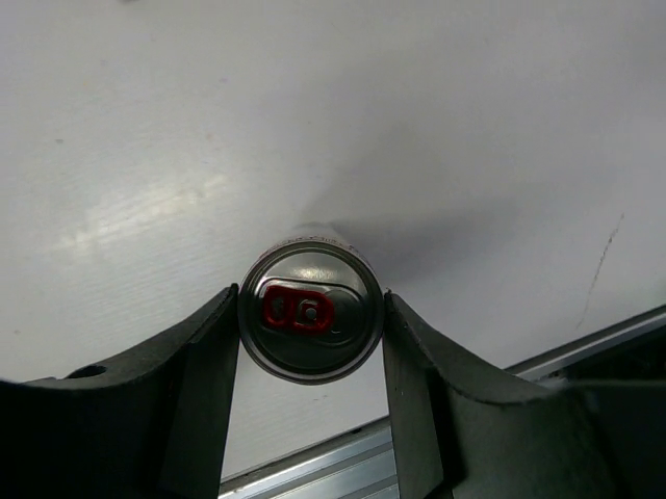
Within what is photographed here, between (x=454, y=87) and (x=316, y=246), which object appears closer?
(x=316, y=246)

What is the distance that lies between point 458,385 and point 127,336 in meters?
0.29

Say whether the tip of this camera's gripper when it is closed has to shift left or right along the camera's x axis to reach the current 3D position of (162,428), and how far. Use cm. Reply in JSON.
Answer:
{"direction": "left", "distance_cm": 2.6}

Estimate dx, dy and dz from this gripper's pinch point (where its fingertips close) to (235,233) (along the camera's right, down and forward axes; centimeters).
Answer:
(-6.5, -3.2, 15.2)

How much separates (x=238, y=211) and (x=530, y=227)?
0.23 metres

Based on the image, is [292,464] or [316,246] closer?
[316,246]

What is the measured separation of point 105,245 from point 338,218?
0.17m

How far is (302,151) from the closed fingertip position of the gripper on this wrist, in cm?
17.7

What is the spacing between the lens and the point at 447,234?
31.4 cm

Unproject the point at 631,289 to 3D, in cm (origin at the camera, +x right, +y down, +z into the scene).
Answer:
(24.6, 3.1, 33.0)

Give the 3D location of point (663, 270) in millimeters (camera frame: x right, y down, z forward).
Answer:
(273, 15, 331)

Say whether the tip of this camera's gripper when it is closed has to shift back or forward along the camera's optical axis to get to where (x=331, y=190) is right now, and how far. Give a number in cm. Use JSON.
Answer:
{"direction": "forward", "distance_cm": 15.5}

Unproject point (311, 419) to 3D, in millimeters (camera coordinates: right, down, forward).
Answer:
(-16, 132, 320)

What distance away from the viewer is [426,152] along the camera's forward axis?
1.007 feet

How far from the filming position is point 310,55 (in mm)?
294

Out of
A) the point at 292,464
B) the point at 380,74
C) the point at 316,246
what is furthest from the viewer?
the point at 292,464

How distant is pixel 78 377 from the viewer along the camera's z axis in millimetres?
71

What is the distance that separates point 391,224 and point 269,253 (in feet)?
0.61

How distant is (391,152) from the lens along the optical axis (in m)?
0.30

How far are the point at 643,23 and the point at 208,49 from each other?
1.084ft

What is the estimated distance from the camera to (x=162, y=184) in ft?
0.96

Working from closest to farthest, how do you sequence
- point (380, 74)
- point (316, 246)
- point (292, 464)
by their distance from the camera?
point (316, 246) → point (380, 74) → point (292, 464)

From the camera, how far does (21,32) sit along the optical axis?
10.94 inches

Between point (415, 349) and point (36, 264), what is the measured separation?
307 mm

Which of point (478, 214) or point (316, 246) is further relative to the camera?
point (478, 214)

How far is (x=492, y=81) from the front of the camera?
30.6 cm

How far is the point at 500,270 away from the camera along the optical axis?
32.0 centimetres
